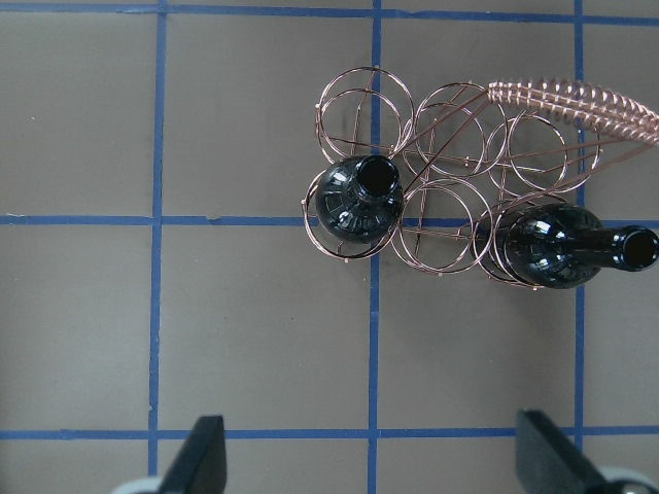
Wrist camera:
- Is the bottle near (360, 190) less than 300 mm away from the gripper tips or not? True or false?
= True
